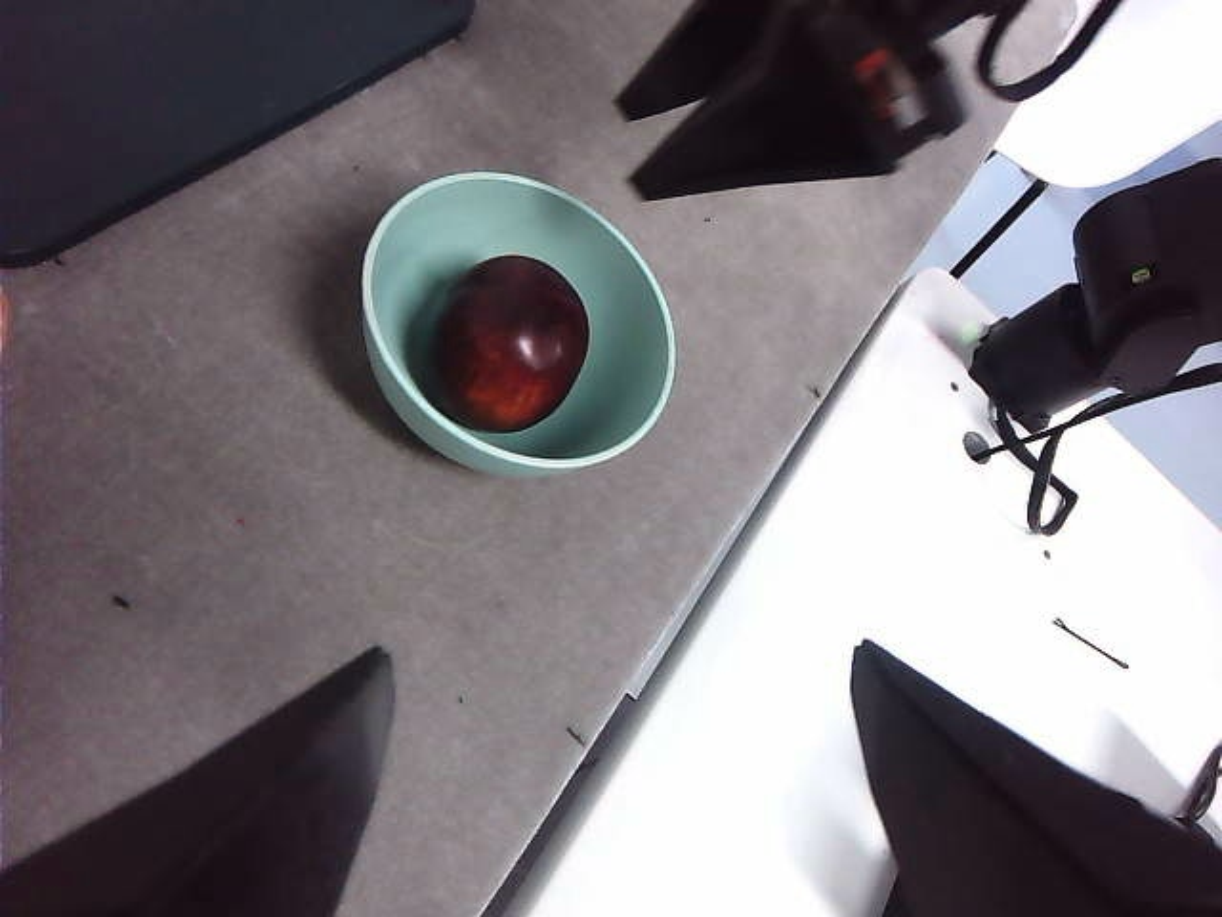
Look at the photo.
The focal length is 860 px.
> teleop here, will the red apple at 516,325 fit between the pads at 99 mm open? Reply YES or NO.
YES.
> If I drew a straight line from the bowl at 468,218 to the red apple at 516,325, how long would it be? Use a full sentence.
The bowl at 468,218 and the red apple at 516,325 are 62 mm apart.
